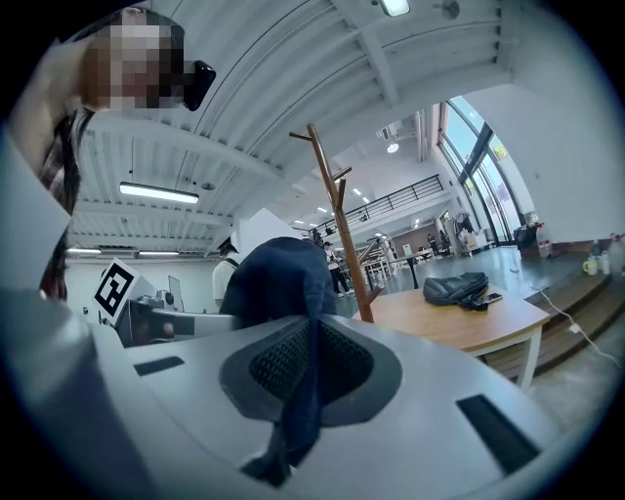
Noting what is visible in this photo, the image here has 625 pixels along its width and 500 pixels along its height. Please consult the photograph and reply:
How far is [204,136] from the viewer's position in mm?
1299

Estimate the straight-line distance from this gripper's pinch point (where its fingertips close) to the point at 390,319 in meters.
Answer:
0.988

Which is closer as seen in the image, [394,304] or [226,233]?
[394,304]

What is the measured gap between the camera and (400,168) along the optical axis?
577.5 cm

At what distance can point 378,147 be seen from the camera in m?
5.404

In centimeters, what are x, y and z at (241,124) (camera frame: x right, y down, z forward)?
(-85.2, -144.5, 134.0)

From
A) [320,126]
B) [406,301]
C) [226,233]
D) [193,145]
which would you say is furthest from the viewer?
[226,233]

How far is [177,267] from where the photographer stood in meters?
3.864

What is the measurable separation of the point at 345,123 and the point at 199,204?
3048mm

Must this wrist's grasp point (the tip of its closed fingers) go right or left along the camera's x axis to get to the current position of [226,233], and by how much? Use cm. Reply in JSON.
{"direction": "left", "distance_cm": 240.0}

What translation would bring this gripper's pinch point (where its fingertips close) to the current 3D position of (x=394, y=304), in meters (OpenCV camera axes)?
(0.677, 0.427, 0.998)

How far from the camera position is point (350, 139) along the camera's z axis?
1.662 m

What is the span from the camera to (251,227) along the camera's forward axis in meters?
3.530

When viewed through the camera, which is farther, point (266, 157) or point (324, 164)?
point (266, 157)

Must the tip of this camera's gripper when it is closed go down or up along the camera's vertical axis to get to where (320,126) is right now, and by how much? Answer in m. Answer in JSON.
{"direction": "up", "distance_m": 1.648}

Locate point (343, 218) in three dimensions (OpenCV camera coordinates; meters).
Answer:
(0.088, -0.086, 0.433)

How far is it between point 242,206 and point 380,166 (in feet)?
20.901

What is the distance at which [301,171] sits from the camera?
213.0 centimetres

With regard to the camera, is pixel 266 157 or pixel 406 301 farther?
pixel 266 157

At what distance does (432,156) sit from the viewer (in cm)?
465.8

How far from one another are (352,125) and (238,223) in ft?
9.753

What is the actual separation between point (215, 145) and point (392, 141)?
623.5 cm

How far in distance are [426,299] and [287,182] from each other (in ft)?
7.826

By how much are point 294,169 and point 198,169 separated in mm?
1491

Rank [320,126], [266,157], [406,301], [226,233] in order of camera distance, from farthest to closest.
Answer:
[226,233], [266,157], [320,126], [406,301]

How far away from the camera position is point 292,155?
81.60 inches

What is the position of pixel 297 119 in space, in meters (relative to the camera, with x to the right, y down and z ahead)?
(-0.203, -1.561, 1.472)
